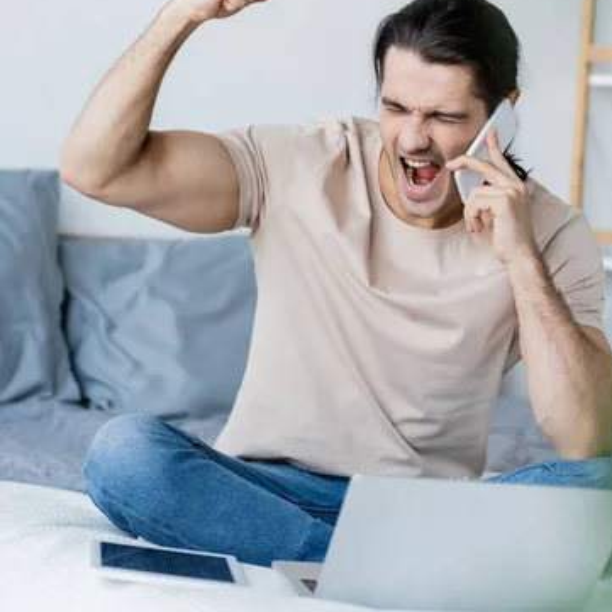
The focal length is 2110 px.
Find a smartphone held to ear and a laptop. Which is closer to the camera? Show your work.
Smartphone held to ear: pixel (482, 150), depth ≈ 276.9 cm
Laptop: pixel (463, 546), depth ≈ 204.7 cm
Comparison: 204.7 < 276.9
Answer: laptop
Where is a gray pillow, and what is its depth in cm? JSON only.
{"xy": [160, 322], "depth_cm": 385.6}
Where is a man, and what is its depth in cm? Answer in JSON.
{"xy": [356, 287], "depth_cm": 280.9}
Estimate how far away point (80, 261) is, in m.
3.958
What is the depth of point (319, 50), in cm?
432.1
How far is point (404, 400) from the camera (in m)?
2.783
